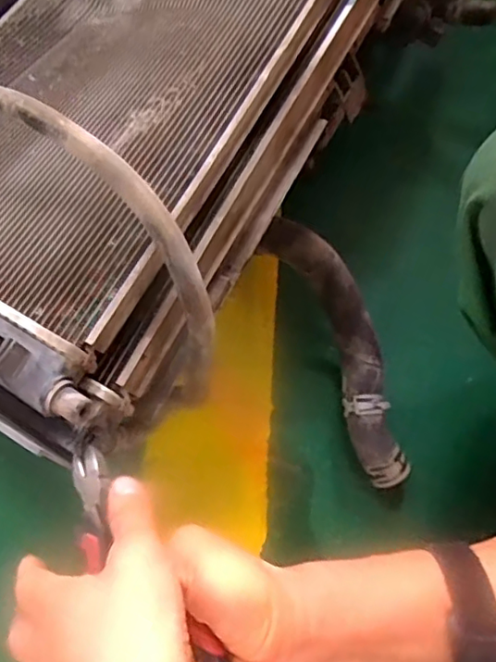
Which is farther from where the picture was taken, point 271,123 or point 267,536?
point 267,536

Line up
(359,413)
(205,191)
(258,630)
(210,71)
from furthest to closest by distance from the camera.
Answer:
(359,413) > (210,71) > (205,191) > (258,630)

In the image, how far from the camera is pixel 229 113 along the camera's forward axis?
0.40 meters

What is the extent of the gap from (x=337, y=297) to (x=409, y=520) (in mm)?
229

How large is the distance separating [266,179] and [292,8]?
0.14 metres

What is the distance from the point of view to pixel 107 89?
0.47m

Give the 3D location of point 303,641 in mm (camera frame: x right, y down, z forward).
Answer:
(25, 151, 292)

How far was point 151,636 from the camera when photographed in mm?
237

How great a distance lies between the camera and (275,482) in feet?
1.91

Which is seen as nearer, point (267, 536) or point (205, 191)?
point (205, 191)

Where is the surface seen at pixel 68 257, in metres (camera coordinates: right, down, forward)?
(-0.130, -0.053, 0.389)

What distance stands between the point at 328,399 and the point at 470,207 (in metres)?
0.32

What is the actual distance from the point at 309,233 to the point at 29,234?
25.8cm

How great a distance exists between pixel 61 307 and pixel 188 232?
10.2cm

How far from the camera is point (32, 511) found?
0.57m

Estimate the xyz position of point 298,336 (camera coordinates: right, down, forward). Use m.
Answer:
(0.050, 0.004, 0.619)

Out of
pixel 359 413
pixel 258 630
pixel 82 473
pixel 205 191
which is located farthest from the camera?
pixel 359 413

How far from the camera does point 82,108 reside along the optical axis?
466 mm

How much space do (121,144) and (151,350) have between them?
0.549 feet

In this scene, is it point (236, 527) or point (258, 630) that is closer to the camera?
point (258, 630)

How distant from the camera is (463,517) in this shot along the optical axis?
1.902ft

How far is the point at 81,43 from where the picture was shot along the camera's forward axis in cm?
53.9

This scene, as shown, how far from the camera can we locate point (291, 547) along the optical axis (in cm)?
56.8
